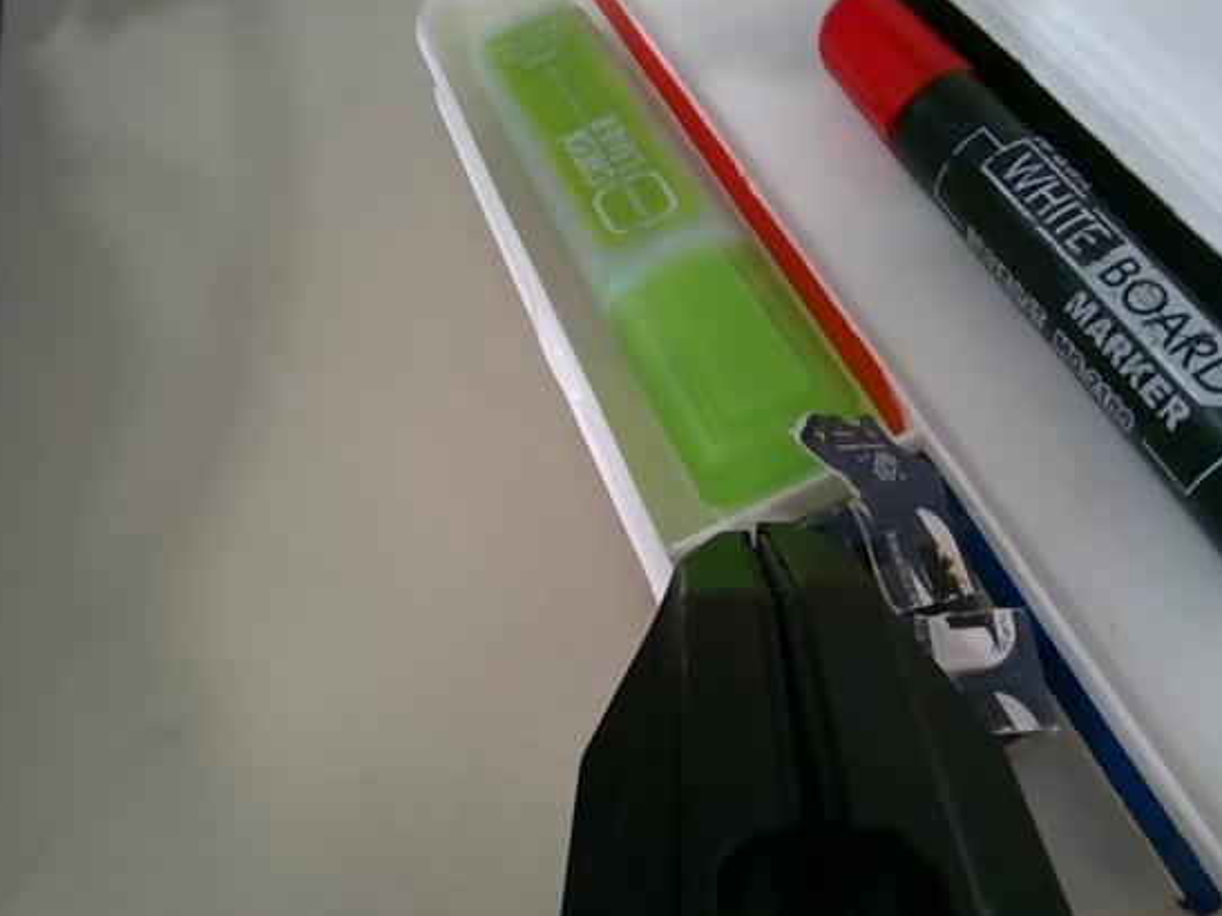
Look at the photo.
Q1. What does the green marker measure across?
A1. 2.3cm

Q2. Checking: how far is the green marker from my camera right now?
A2. 11.8cm, roughly.

